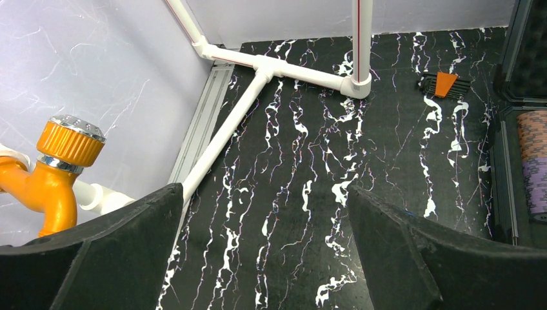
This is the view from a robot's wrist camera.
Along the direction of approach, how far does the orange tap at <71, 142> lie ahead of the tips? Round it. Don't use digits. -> five centimetres
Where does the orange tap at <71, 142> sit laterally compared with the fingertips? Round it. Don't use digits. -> thirteen centimetres left
